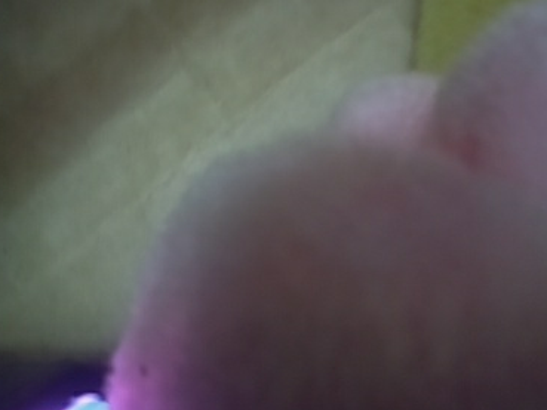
1. What's the distance to the surface at column 183, row 111 from the camera position? A rough figure will do. Write numbers in words.
Seven centimetres
2. How much distance separates the camera from the surface at column 221, row 31? A rough figure will do. Write numbers in words.
Seven centimetres
3. how far apart the surface at column 104, row 36 and the surface at column 79, row 326
A rough figure will do. Write numbers in words.
Four centimetres
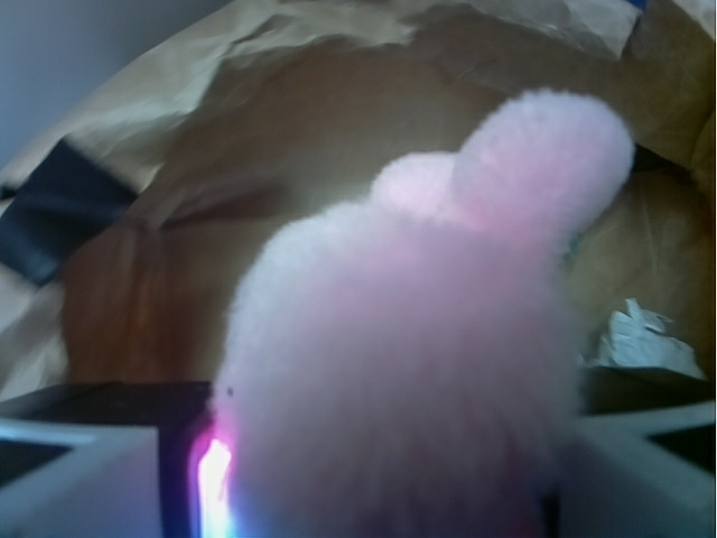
4. What's the distance to the surface at column 388, row 136 from the camera position? A rough figure will do. Write numbers in words.
Sixteen centimetres
5. How much distance separates the camera from the surface at column 335, row 107? A rough figure will do. Write numbers in words.
Fifteen centimetres
6. how far apart the surface at column 388, row 136 and the surface at column 338, row 191
A rough figure will do. Write numbers in words.
Three centimetres
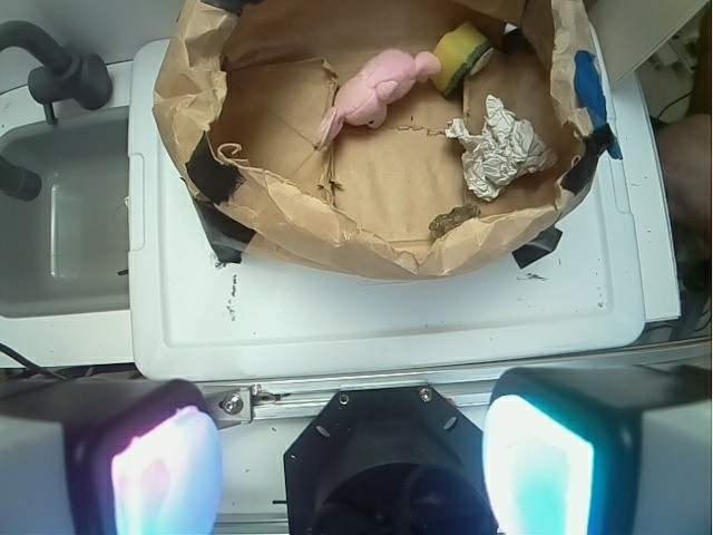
7. What's the distance to the surface at column 574, row 172 from the camera position? A rough figure will do. Write numbers in words.
Sixteen centimetres
8. How much distance separates the camera from the surface at column 167, row 272? A rough figure will do. Write numbers in words.
Twenty-eight centimetres
9. how far apart the surface at column 316, row 378 and the surface at column 298, row 36
A rough figure will do. Write numbers in words.
Twenty-seven centimetres
